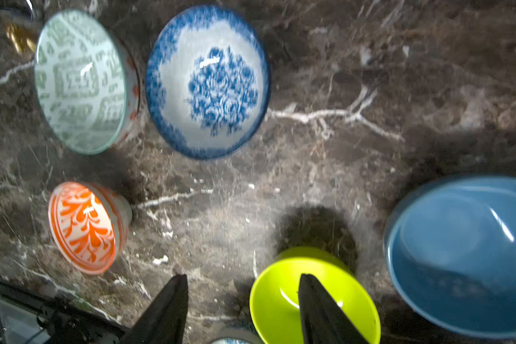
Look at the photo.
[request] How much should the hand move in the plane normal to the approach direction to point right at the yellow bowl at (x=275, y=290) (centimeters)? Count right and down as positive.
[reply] [+3.8, +13.3]
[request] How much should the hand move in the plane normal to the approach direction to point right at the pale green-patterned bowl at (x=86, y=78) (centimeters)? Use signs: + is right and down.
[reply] [-17.2, -6.4]
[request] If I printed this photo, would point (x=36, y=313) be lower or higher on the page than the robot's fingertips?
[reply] lower
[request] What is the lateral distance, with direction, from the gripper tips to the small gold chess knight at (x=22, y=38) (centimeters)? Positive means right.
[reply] -27.7
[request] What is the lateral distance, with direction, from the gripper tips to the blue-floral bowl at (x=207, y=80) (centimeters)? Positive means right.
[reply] -3.6
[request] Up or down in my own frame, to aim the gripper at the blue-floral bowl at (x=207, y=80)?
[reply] up
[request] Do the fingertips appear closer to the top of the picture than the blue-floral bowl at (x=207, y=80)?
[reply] no
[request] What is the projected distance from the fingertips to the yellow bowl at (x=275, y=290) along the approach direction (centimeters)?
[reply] 8.6
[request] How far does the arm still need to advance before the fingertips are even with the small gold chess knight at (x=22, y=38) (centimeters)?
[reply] 23.5
